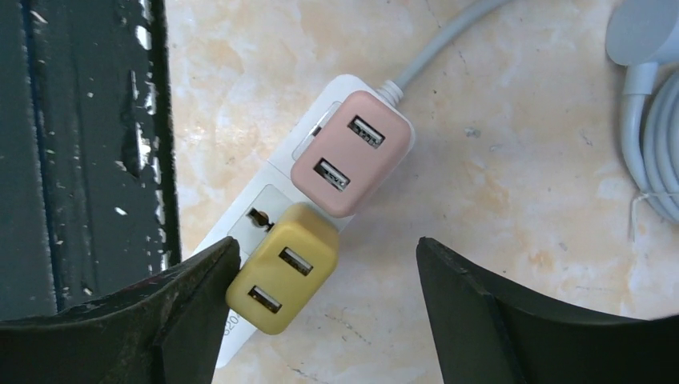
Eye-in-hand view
**how far away is point [497, 271] from the camera in this shot
(in metres) Answer in JSON.**
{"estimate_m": 0.200}

**Find the depth of point [8, 198]. (in metres) Answer in JSON.**
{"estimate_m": 0.185}

**Is point [660, 146] at less than 0.08 m from the camera? Answer in JSON.**
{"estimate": false}

